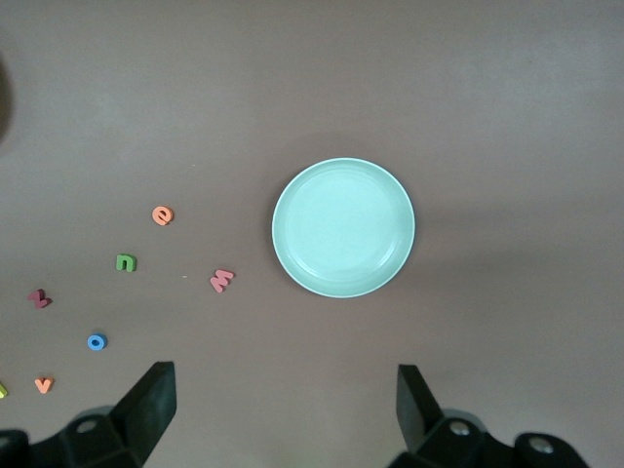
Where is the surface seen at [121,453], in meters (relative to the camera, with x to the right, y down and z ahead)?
(-0.047, 0.054, 0.092)

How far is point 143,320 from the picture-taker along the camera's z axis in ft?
1.870

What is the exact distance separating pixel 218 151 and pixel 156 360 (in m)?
0.338

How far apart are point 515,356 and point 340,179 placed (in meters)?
0.402

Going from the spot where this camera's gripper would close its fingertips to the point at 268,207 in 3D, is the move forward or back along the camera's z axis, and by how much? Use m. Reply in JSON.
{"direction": "forward", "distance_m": 0.374}

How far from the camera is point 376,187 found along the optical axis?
52.8 cm

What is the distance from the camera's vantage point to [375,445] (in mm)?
632

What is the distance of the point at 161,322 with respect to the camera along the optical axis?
1.875 ft

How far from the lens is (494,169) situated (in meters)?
0.536

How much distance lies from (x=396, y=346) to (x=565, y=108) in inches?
16.58

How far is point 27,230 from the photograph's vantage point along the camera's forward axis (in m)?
0.535

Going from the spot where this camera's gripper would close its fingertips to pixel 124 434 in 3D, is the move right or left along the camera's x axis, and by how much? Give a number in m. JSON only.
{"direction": "left", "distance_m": 0.047}

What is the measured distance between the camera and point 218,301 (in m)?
0.567

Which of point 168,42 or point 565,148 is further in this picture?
point 565,148

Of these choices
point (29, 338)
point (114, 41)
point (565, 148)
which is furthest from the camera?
point (29, 338)

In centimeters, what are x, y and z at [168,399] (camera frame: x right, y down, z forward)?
(-5.6, 6.3, 14.4)

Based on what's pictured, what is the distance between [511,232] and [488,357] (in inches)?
8.07

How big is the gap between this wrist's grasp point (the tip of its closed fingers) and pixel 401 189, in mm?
392

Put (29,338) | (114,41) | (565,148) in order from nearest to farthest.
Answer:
1. (114,41)
2. (565,148)
3. (29,338)

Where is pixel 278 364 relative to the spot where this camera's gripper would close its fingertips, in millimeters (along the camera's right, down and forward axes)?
(-46, 143, 429)

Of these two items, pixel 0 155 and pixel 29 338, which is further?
pixel 29 338

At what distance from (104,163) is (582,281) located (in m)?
0.726

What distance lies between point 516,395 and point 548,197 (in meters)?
0.327

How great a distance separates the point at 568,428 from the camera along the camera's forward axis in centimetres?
63.2

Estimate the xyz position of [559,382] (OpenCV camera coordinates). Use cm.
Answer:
(40.2, 24.2, 61.4)

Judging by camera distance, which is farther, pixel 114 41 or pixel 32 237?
pixel 32 237

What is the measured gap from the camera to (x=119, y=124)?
506mm
